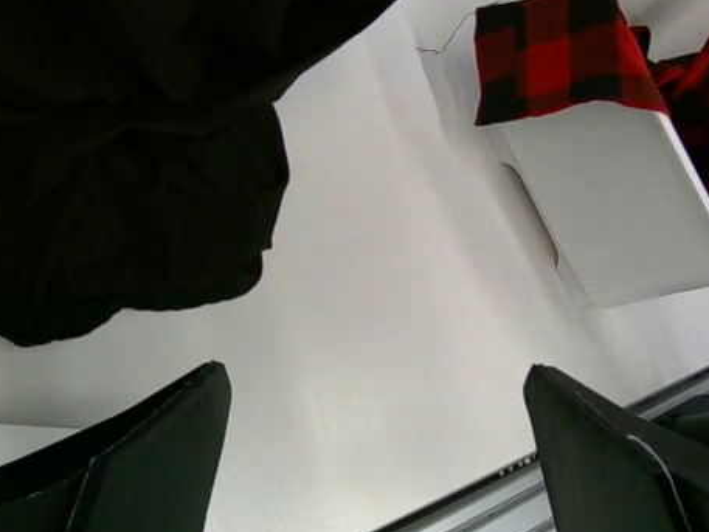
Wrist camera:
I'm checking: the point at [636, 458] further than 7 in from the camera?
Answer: nope
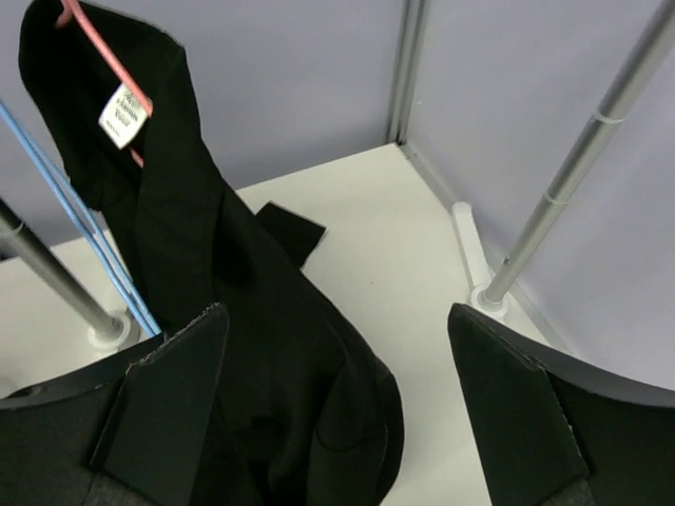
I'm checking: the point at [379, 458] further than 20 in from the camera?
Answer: nope
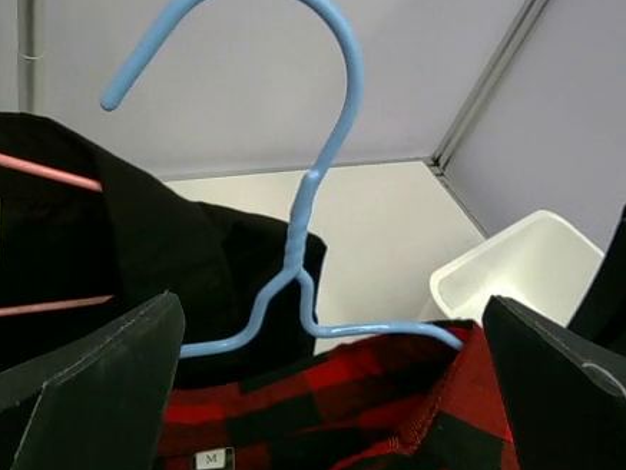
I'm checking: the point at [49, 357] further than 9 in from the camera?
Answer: nope
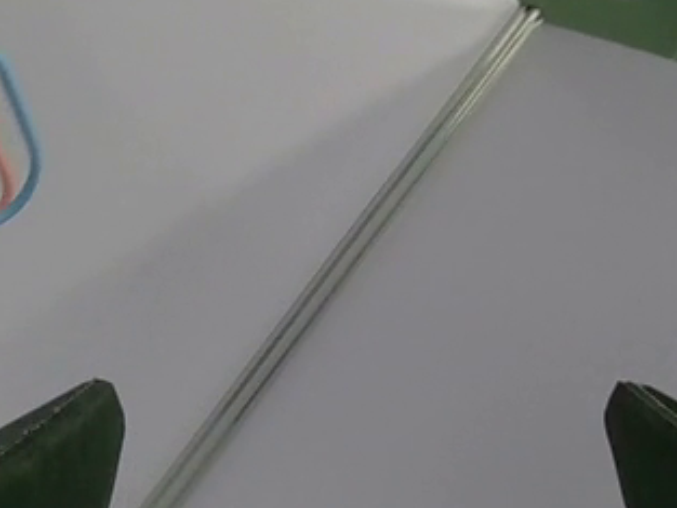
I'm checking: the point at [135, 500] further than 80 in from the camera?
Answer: nope
